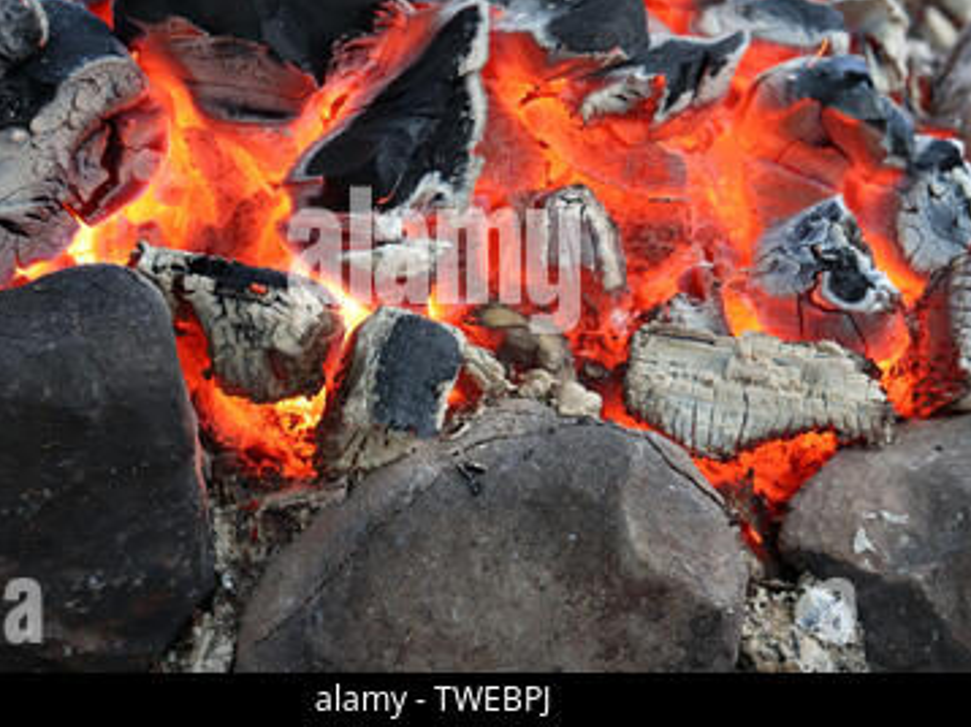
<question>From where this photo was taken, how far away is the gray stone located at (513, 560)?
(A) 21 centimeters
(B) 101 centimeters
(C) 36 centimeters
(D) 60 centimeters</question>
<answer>D</answer>
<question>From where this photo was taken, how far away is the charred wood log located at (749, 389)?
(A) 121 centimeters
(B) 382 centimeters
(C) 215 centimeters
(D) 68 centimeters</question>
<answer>D</answer>
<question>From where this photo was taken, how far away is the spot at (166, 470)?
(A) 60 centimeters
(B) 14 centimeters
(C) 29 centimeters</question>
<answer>A</answer>
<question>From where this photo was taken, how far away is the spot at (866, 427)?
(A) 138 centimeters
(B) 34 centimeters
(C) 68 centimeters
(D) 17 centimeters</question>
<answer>C</answer>
